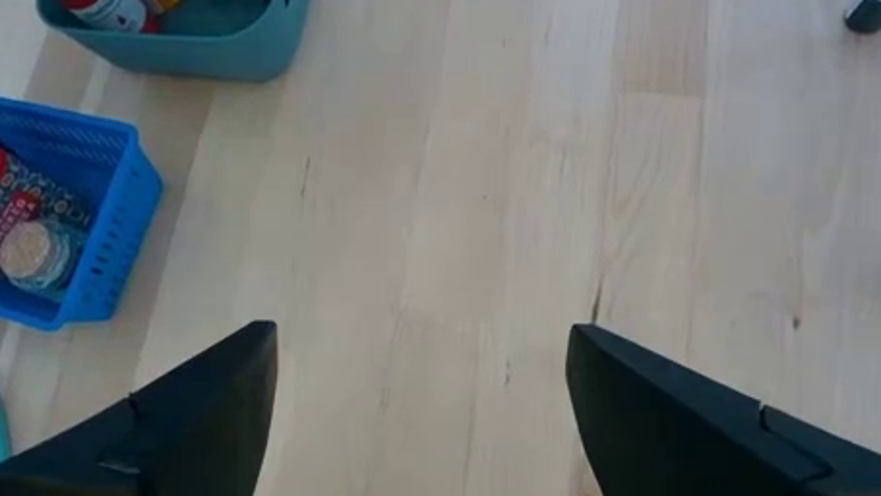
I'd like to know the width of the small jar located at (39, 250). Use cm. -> 3.7
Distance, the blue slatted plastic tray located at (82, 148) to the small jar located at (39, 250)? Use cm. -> 7.4
